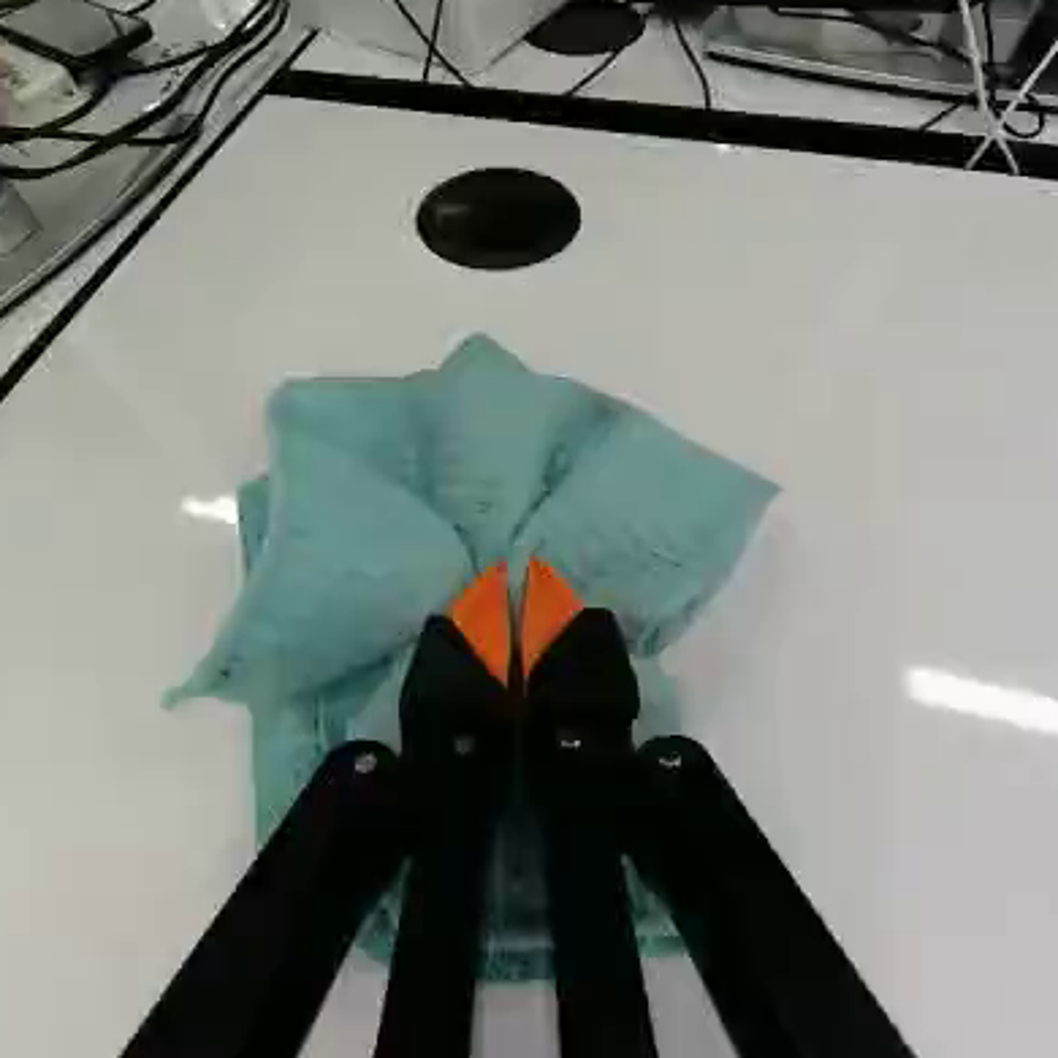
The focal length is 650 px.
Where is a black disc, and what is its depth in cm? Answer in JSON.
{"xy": [489, 215], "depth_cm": 34.3}
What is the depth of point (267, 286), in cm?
31.8
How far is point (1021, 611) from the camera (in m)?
0.220
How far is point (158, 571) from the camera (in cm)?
23.4
